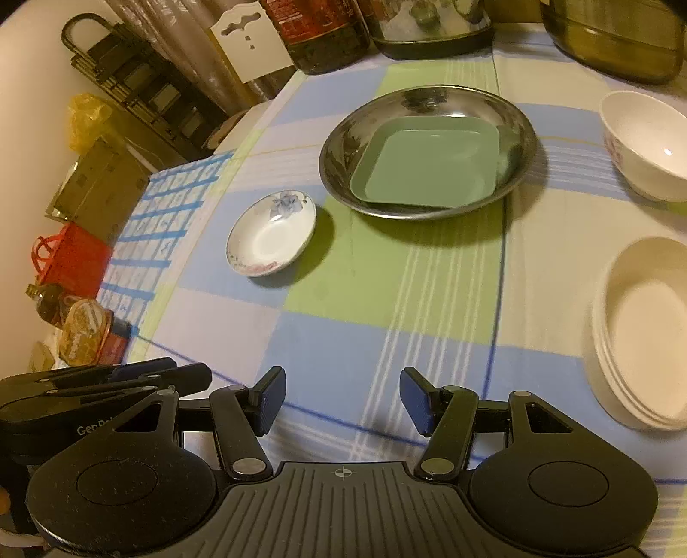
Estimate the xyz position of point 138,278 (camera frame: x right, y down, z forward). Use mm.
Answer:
(-722, -65, 972)

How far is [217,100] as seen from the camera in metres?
1.822

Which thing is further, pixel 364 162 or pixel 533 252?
pixel 364 162

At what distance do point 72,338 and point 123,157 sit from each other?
0.994m

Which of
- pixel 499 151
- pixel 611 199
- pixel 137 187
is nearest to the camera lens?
pixel 611 199

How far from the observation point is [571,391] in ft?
0.524

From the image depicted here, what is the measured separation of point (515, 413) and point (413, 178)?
0.856 ft

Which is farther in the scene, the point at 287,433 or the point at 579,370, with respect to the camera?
the point at 287,433

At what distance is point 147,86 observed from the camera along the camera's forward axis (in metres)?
1.459

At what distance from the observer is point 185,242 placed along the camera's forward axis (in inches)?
15.71

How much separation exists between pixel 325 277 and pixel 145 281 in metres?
0.930

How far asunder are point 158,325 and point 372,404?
28.0 centimetres

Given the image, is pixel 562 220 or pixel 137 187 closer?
pixel 562 220

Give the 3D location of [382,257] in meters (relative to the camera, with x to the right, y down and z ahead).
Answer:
(0.033, -0.033, 0.265)

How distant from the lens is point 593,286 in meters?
0.180

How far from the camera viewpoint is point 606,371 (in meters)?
0.122

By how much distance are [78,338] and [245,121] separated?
1168 millimetres

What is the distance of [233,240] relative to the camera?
1.055 feet

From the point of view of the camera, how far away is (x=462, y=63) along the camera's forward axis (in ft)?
1.205

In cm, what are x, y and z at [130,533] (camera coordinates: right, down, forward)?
(-3.4, 3.8, 3.2)

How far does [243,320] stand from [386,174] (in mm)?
200

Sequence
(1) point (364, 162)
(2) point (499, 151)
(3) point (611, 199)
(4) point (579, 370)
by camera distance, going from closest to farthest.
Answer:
(4) point (579, 370)
(3) point (611, 199)
(2) point (499, 151)
(1) point (364, 162)

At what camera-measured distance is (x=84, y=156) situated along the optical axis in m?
0.995
